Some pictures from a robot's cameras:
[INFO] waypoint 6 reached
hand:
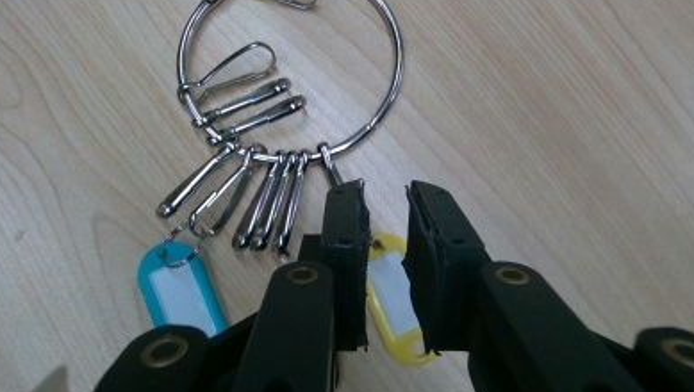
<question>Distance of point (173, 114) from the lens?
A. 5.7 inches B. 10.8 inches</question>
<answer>A. 5.7 inches</answer>
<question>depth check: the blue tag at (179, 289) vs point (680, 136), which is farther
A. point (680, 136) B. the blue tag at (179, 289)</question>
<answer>A. point (680, 136)</answer>
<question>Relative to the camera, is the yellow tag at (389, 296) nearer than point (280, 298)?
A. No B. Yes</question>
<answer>A. No</answer>
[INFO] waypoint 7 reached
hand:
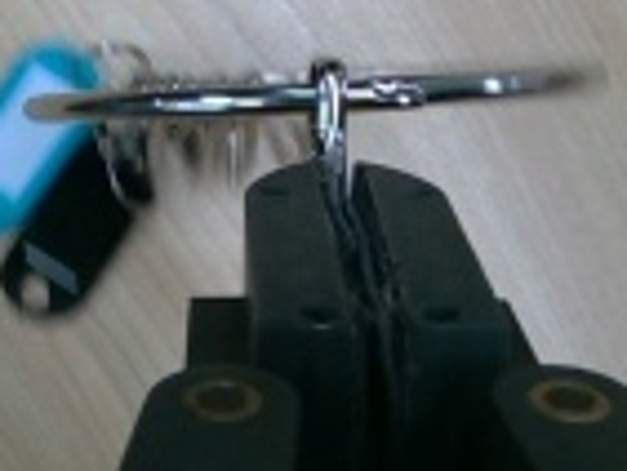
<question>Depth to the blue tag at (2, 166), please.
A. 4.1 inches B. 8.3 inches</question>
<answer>B. 8.3 inches</answer>
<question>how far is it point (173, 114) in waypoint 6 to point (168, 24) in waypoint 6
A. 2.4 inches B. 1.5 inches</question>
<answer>B. 1.5 inches</answer>
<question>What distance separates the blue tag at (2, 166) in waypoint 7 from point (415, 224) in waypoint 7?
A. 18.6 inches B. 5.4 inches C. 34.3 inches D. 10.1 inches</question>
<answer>B. 5.4 inches</answer>
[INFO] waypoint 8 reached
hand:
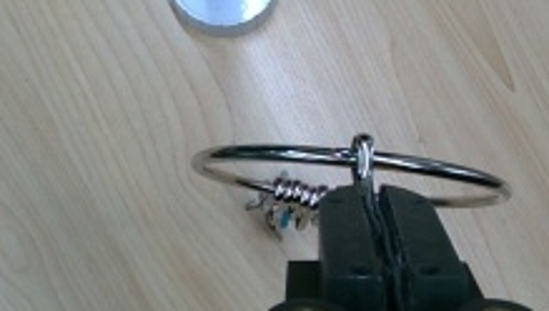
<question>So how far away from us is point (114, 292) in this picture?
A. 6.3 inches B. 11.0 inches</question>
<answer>B. 11.0 inches</answer>
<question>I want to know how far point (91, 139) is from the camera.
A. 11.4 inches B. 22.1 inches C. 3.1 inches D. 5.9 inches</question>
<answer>A. 11.4 inches</answer>
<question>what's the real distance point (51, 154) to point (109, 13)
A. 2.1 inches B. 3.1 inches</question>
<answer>B. 3.1 inches</answer>
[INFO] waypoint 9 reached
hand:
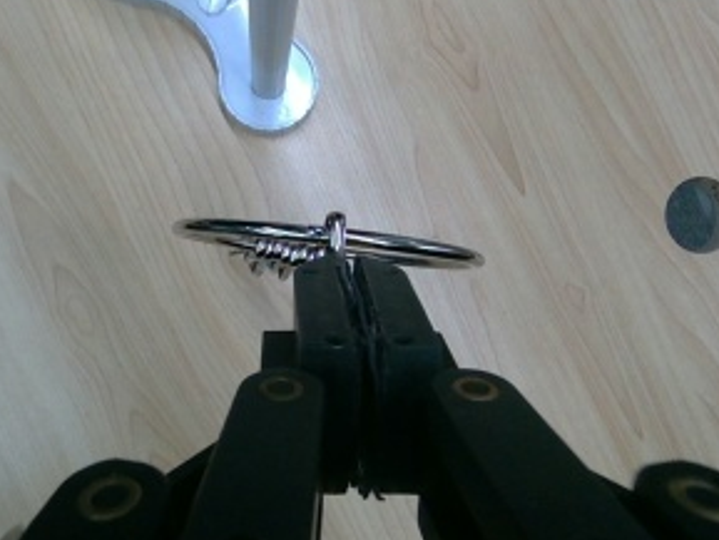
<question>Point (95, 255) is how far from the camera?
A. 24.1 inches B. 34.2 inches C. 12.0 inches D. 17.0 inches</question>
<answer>C. 12.0 inches</answer>
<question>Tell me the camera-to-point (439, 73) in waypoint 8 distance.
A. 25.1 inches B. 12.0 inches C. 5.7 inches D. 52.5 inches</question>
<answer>B. 12.0 inches</answer>
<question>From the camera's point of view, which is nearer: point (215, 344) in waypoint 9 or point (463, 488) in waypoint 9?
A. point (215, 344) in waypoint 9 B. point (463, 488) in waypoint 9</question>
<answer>B. point (463, 488) in waypoint 9</answer>
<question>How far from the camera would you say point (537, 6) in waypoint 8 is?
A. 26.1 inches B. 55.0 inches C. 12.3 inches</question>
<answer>C. 12.3 inches</answer>
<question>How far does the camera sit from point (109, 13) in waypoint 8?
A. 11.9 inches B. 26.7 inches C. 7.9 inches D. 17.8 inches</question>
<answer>A. 11.9 inches</answer>
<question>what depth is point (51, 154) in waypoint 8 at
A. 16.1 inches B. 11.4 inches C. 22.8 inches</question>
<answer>B. 11.4 inches</answer>
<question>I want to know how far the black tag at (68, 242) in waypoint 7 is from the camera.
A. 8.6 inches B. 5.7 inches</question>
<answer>A. 8.6 inches</answer>
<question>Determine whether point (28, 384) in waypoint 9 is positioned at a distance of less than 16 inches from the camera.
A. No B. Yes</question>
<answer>B. Yes</answer>
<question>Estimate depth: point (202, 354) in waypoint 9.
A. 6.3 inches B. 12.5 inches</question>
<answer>B. 12.5 inches</answer>
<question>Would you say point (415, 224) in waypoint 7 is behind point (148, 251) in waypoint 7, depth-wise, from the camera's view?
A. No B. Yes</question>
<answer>A. No</answer>
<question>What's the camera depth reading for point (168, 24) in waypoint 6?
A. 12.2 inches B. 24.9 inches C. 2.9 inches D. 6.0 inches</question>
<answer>D. 6.0 inches</answer>
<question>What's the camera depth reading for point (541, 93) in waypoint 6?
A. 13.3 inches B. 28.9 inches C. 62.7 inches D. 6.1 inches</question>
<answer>D. 6.1 inches</answer>
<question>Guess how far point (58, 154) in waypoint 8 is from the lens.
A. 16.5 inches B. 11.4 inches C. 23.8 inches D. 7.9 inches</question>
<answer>B. 11.4 inches</answer>
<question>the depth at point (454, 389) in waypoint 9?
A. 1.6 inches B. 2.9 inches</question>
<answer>B. 2.9 inches</answer>
